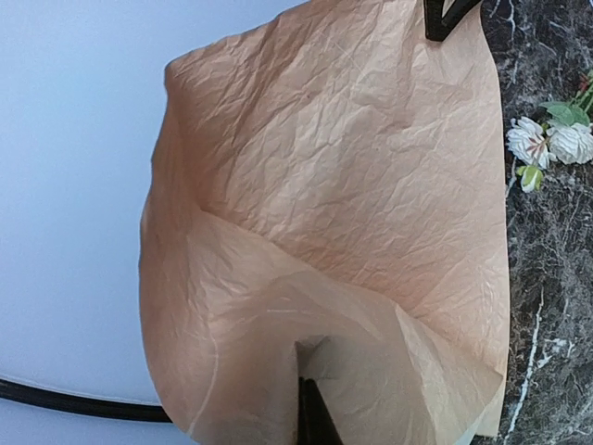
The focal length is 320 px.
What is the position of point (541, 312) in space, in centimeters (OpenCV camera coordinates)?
(29.3, 10.3, 27.7)

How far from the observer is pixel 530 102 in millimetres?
345

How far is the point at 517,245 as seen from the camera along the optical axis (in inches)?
12.81

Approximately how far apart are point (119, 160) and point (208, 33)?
0.894 ft

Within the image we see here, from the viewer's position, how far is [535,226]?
312 mm

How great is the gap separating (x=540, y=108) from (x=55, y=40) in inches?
29.35

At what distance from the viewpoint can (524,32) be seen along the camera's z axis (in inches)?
14.16

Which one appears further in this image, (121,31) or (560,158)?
(121,31)

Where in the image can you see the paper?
(352, 185)

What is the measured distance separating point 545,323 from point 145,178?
2.026 ft

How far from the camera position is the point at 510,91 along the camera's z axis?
1.228 feet

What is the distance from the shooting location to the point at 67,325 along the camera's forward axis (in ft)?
1.563

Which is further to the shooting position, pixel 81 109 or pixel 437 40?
pixel 81 109

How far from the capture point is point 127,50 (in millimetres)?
427

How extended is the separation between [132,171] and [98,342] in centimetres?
33.9

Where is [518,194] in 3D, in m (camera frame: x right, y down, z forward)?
(0.301, -0.039, 0.340)

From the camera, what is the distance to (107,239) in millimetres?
491

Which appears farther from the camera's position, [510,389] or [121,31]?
[121,31]
